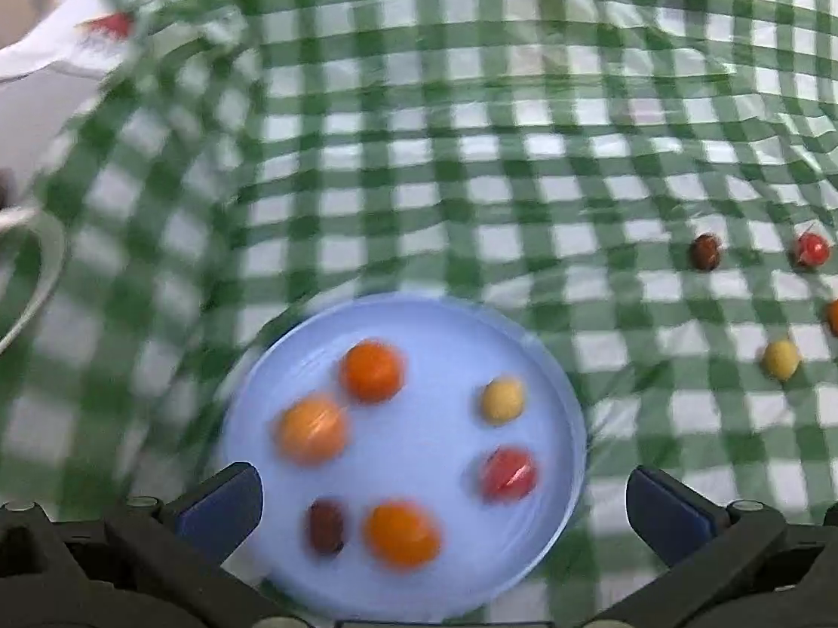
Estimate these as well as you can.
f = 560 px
<question>In standard pixel coordinates, does the red fruit at (508, 474) have a smaller x-coordinate than the brown dried fruit at (323, 519)?</question>
<answer>No.</answer>
<question>A curtain drawn across the picture starting from the right side would cover which first, the brown dried fruit at (323, 519) or the red fruit at (508, 474)?</question>
<answer>The red fruit.</answer>
